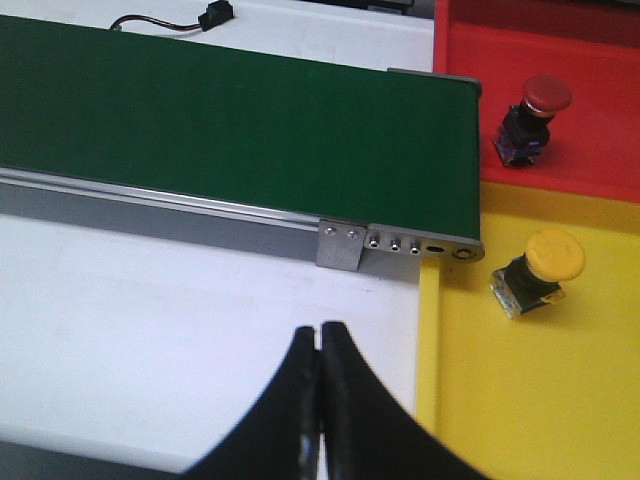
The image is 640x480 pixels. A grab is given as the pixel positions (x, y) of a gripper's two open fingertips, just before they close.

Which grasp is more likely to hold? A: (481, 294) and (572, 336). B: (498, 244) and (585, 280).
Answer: B

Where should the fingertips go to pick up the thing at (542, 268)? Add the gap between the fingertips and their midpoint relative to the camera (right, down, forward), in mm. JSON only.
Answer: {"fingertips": [[503, 244], [574, 302]], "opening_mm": 60, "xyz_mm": [157, 31, 351]}

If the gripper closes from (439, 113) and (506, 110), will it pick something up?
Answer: No

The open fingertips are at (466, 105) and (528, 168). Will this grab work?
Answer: No

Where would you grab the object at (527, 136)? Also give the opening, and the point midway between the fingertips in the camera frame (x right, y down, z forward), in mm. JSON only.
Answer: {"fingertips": [[499, 119], [566, 116]], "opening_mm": 58, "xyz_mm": [183, -93, 419]}

